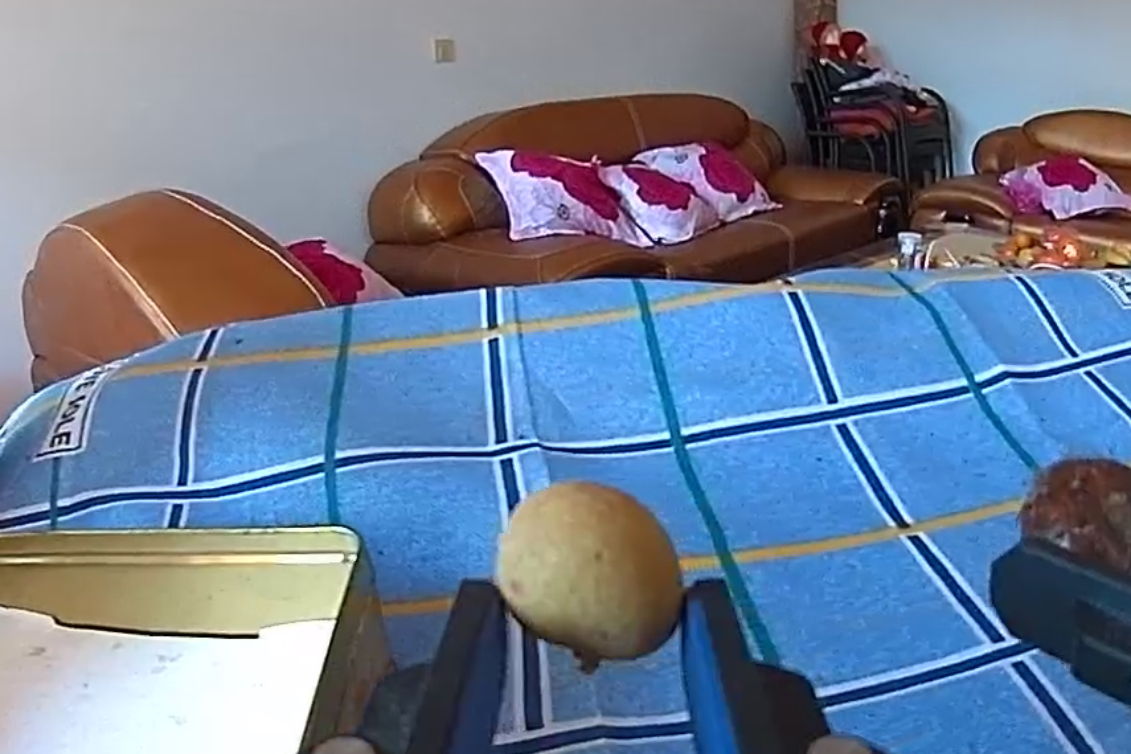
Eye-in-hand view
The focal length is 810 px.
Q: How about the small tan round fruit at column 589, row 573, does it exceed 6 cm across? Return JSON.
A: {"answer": false}
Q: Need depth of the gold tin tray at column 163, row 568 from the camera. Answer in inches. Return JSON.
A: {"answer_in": 9.6}
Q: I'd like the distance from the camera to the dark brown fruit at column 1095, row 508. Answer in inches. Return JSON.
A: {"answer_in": 4.8}
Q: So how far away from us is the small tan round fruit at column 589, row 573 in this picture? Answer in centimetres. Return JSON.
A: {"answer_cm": 11.1}
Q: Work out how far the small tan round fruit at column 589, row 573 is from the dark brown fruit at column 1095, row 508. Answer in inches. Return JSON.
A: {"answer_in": 3.6}
